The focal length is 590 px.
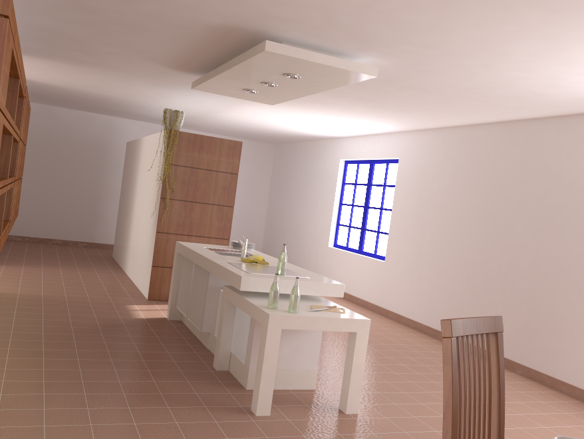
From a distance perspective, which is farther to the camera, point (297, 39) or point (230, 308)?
point (230, 308)

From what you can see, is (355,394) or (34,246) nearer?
(355,394)

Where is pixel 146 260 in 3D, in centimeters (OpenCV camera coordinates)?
(-180, 50, 725)

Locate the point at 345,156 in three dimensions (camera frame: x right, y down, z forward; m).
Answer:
(0.86, -1.01, 9.48)

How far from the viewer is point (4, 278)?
701 cm

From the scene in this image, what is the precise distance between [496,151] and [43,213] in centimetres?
803

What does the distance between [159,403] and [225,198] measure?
12.2 ft

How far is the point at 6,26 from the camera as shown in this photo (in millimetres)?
2226

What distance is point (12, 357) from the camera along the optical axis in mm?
4175

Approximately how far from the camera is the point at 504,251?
6.09 metres

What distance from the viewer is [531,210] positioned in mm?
5824

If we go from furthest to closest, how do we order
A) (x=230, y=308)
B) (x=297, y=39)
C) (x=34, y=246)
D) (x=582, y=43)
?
(x=34, y=246) > (x=230, y=308) > (x=297, y=39) > (x=582, y=43)

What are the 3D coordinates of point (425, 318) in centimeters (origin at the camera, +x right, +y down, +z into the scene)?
(161, 119, 715)

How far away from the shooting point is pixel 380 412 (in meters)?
4.09

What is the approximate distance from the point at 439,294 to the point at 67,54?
4820mm

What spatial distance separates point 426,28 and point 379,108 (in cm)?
296

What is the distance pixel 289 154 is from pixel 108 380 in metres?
8.09

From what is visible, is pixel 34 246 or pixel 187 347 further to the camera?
pixel 34 246

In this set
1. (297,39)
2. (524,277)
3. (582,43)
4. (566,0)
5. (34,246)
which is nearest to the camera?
(566,0)

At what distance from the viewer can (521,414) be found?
4.48m

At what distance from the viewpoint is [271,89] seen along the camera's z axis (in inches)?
214

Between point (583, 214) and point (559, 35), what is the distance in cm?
239

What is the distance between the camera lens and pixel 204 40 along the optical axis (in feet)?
14.9
